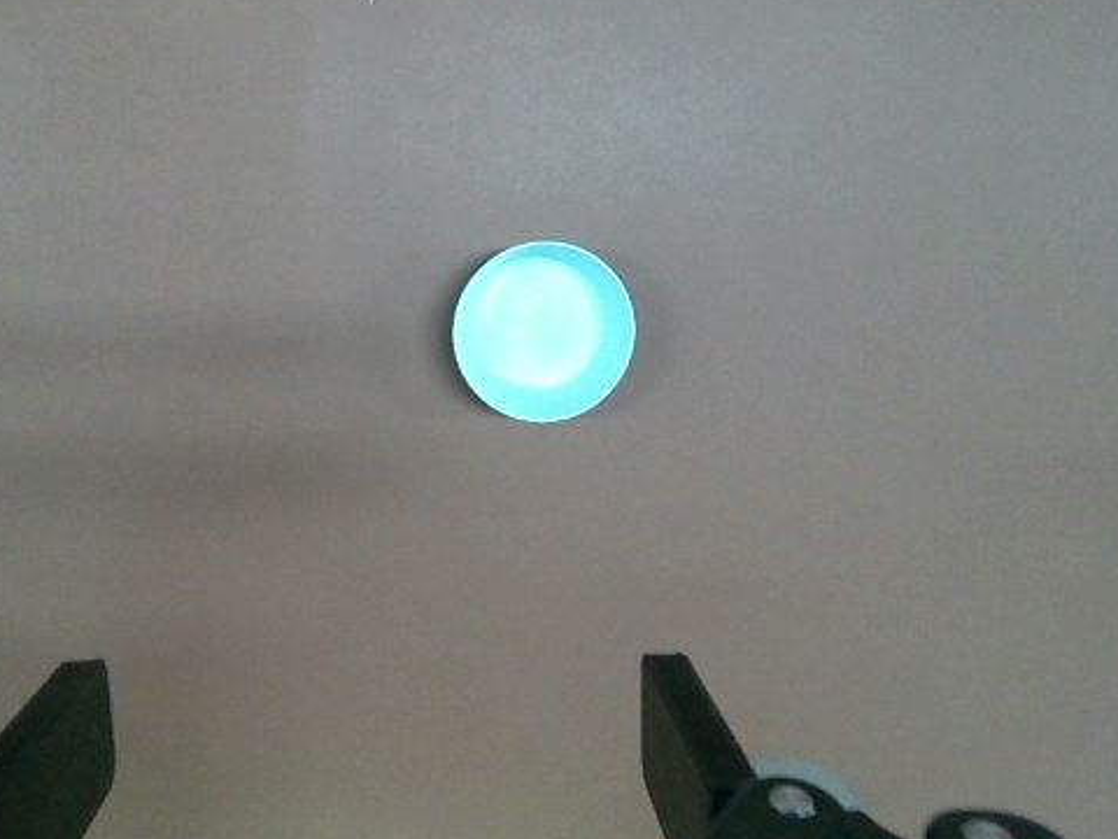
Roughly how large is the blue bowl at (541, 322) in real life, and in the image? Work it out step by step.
Real size ≈ 12.3 cm
Opposite edges: (453, 332), (634, 332)
Apparent size = 634 - 453 = 181 px
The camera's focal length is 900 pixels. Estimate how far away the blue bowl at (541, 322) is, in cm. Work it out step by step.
Distance = focal length × real size / apparent size = 900 × 12.3 / 181 = 61.2 cm
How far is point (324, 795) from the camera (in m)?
0.678
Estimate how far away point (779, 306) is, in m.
0.641
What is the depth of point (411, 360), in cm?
64.2
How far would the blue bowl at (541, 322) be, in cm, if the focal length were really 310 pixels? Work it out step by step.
Distance = focal length × real size / apparent size = 310 × 12.3 / 181 = 21.1 cm
